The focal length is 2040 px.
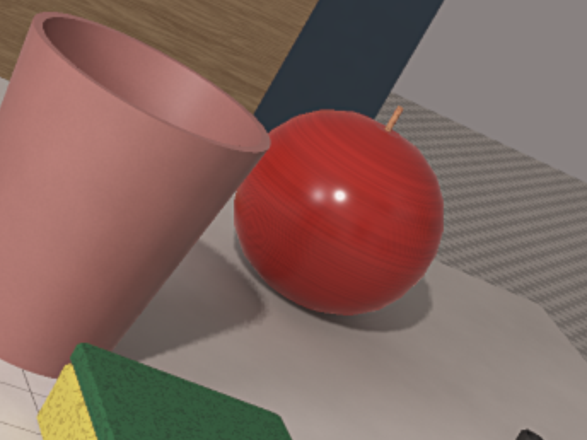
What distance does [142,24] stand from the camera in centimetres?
296.0

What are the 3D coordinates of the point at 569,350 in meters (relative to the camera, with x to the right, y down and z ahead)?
(0.125, 0.060, 0.922)

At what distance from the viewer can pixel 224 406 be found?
570 millimetres

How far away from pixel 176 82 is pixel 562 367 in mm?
321

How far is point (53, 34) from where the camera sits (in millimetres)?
606

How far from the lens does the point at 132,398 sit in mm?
542

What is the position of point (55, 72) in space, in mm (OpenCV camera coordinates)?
(-65, -41, 566)

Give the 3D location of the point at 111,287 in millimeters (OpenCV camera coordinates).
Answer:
(-51, 19, 585)

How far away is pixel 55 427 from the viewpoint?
1.800 feet

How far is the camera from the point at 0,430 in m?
0.550

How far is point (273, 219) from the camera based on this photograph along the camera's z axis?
746 millimetres

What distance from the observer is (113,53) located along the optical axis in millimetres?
625

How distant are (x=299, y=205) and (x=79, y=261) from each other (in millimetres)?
176

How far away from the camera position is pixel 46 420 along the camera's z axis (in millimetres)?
556
